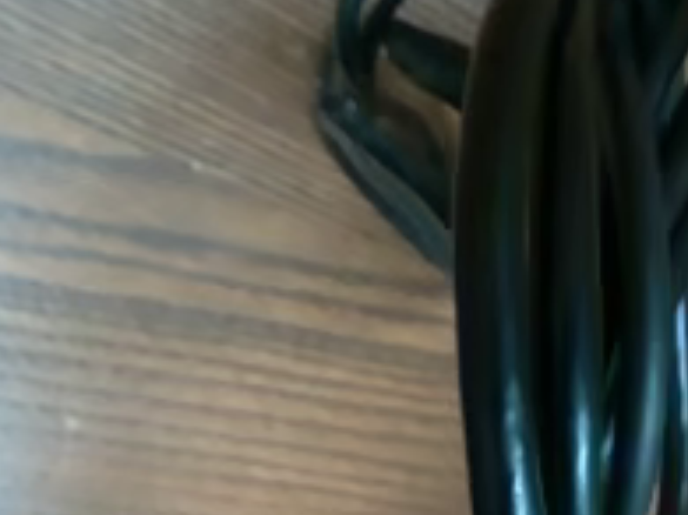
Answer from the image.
From the surface at (499, 375), how far is the surface at (12, 12)? Roughly is fine.
Answer:
0.24 meters
Distance, the surface at (273, 93) to the surface at (114, 358)? Roughly is fine.
Answer:
0.09 meters
Is the surface at (273, 93) in excess of 0.52 meters from the lens? Return a boolean.
Answer:
False
